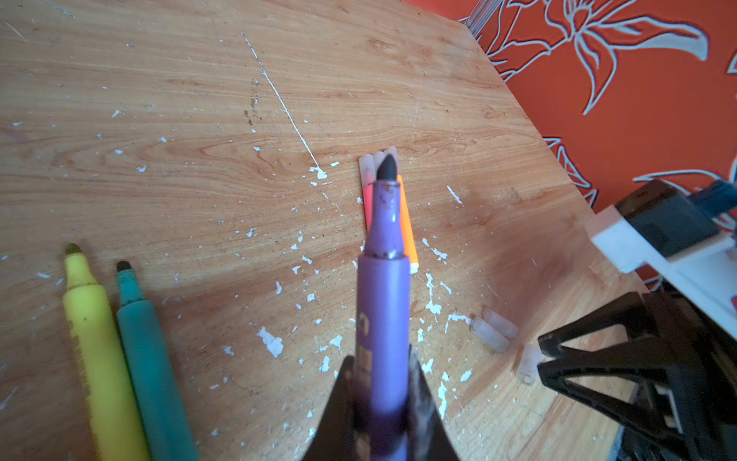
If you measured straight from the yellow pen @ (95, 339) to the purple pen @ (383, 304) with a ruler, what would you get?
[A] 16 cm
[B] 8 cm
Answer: [A]
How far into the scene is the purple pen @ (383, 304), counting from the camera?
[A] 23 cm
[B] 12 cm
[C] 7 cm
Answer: [C]
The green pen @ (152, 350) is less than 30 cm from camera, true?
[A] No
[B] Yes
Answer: [B]
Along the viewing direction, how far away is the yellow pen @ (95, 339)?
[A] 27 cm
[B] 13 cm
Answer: [B]
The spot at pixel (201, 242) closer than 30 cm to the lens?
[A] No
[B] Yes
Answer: [B]
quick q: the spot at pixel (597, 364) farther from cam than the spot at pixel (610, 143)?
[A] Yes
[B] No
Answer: [B]
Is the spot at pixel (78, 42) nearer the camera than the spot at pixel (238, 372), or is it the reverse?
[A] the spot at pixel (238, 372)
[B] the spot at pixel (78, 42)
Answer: [A]
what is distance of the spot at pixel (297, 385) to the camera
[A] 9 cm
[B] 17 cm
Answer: [B]
